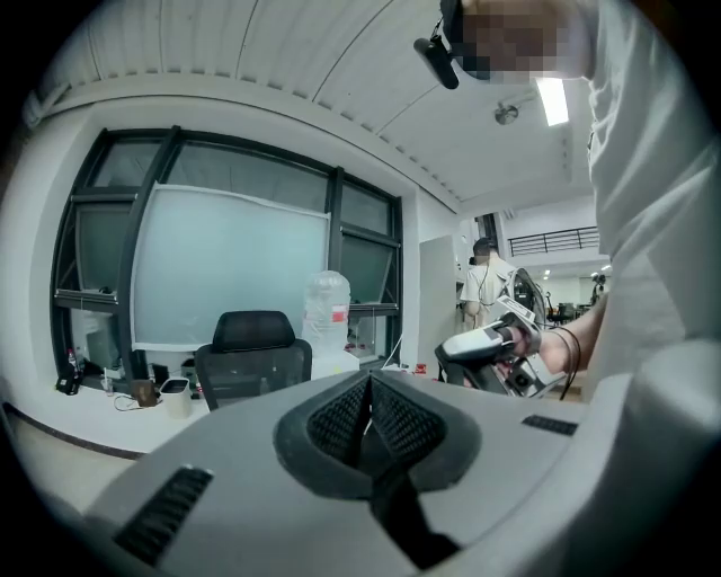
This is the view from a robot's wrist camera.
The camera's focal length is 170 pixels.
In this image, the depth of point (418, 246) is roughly 189.2 centimeters.
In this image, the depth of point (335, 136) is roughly 128.6 centimeters.
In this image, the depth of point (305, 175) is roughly 157.5 centimeters.
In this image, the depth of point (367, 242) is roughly 188.1 centimeters.
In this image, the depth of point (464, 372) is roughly 17.7 centimeters.
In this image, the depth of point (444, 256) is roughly 162.0 centimeters.
